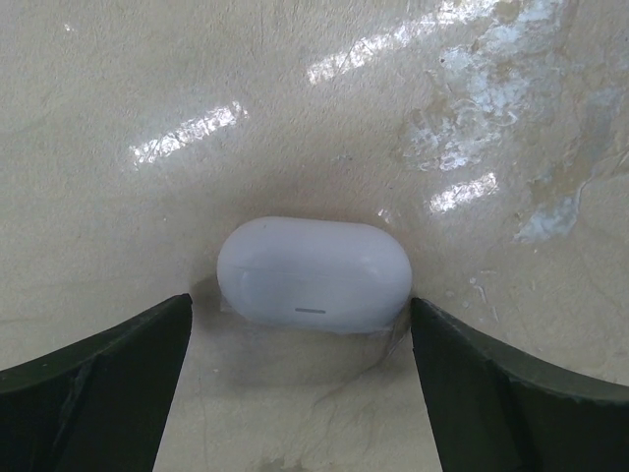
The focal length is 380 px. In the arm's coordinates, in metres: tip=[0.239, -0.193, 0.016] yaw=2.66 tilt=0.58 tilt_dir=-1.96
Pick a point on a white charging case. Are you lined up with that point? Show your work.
White charging case: at (328, 275)
Spot straight below the gripper: (299, 302)
Offset right in the image: about 0.011 m
Offset up in the image: about 0.017 m
Image right, in the arm's axes = (cos(yaw), sin(yaw)) = (cos(2.66), sin(2.66)) = (-0.886, 0.463)
Image up, in the arm's axes = (-sin(yaw), cos(yaw)) = (-0.463, -0.886)
Move = offset right * image right + offset up * image up = 0.011 * (-0.886, 0.463) + 0.017 * (-0.463, -0.886) = (-0.018, -0.010) m
New position = tip + move = (0.239, -0.193) + (-0.018, -0.010) = (0.221, -0.203) m
Distance to move = sqrt((-0.018)^2 + (-0.010)^2) = 0.021 m
Lined up (within 0.02 m)? 0.021 >= 0.02, so no
